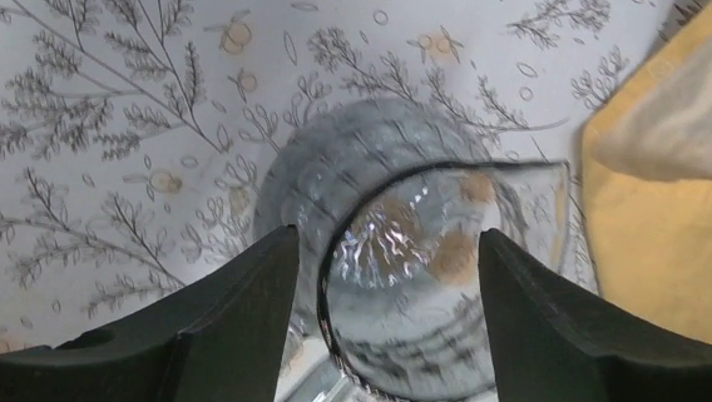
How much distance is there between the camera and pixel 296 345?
0.255m

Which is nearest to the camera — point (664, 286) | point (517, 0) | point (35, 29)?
point (35, 29)

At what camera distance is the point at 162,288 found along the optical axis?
0.784ft

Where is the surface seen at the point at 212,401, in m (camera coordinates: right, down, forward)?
(-0.021, 0.030, 0.085)

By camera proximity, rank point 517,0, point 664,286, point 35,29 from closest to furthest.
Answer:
1. point 35,29
2. point 517,0
3. point 664,286

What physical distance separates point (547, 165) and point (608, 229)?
0.150 feet

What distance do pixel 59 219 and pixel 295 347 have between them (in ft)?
0.371

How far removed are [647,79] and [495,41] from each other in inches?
3.26

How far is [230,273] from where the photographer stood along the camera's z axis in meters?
0.110

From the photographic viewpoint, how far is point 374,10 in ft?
0.762

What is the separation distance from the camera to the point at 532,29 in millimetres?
247

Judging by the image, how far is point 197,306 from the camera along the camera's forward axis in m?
0.092

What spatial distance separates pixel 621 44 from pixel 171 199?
0.225m

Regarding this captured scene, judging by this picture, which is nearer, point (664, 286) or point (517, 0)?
point (517, 0)

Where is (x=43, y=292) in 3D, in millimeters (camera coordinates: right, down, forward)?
(-127, 37, 231)

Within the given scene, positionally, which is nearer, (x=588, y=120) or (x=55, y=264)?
(x=55, y=264)

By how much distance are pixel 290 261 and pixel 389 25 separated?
0.443 feet

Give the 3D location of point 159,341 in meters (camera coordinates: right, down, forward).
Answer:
(-0.026, 0.019, 0.076)

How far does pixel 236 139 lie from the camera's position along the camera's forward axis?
0.233 metres

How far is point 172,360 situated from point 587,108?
0.244 meters

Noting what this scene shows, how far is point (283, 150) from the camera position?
0.237 m

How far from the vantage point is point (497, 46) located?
0.245 meters

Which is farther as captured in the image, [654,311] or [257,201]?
[654,311]
